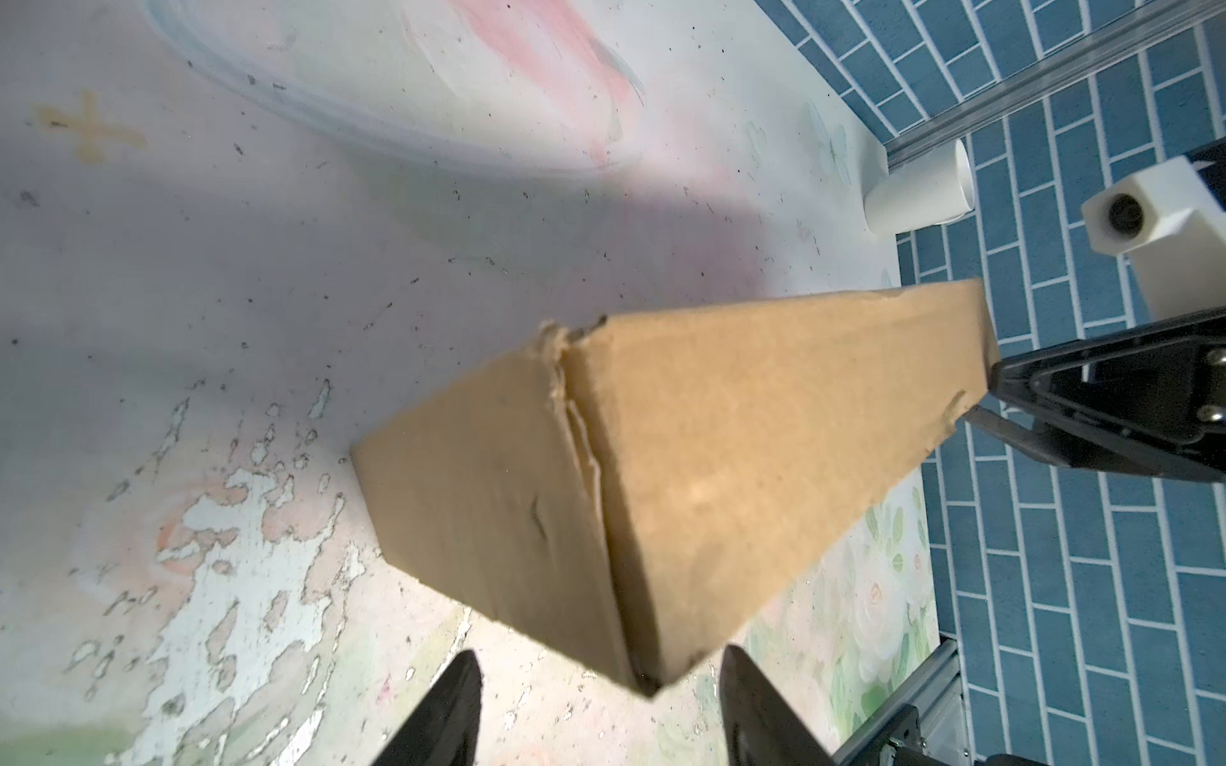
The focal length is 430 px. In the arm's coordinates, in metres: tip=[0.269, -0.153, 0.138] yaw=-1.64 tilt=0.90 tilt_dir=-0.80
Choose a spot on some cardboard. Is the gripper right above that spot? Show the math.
Cardboard: at (619, 485)
Spot straight below the gripper: (416, 568)
Gap right in the image: about -0.020 m, ignoring height (the point only appears right of the landing spot because of the viewpoint)
Gap up in the image: about 0.034 m
Image right, in the arm's axes = (cos(yaw), sin(yaw)) = (cos(-1.64), sin(-1.64)) = (-0.069, -0.998)
Image up, in the arm's axes = (-sin(yaw), cos(yaw)) = (0.998, -0.069)
Move = gap right * image right + gap up * image up = -0.020 * (-0.069, -0.998) + 0.034 * (0.998, -0.069) = (0.035, 0.018) m
New position = tip + move = (0.269, -0.153) + (0.035, 0.018) = (0.304, -0.135) m
Length of the move = sqrt(0.035^2 + 0.018^2) = 0.039 m
Lined up (within 0.02 m)? 0.039 >= 0.02, so no
